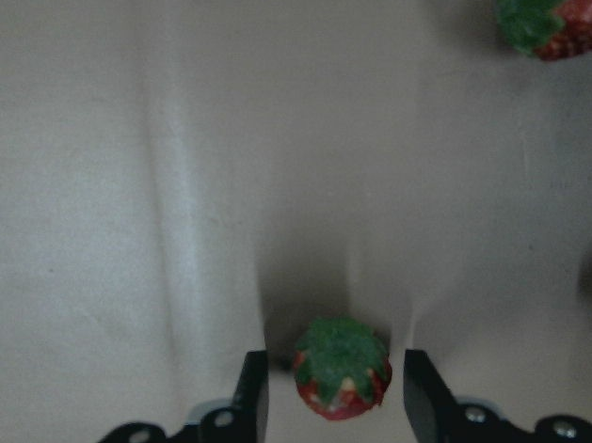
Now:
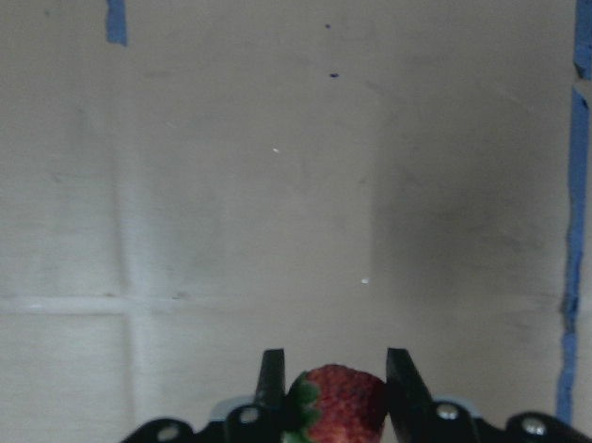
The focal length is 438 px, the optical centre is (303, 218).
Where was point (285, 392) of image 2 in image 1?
on the gripper
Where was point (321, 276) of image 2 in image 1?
out of view
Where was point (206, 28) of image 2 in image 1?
out of view
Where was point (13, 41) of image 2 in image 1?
out of view
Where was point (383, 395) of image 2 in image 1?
on the gripper
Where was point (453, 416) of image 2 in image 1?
on the gripper
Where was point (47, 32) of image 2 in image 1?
out of view
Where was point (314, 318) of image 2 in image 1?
out of view
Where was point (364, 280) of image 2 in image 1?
out of view
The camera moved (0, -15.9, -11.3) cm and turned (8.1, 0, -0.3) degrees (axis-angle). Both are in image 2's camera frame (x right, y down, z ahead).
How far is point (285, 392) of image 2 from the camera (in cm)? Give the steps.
In image 1: it moves with the camera, so can't triangulate
Depth by eye: about 14.5 cm
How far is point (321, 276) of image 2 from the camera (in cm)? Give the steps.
In image 1: out of view, so can't triangulate
Depth by eye: about 24.1 cm
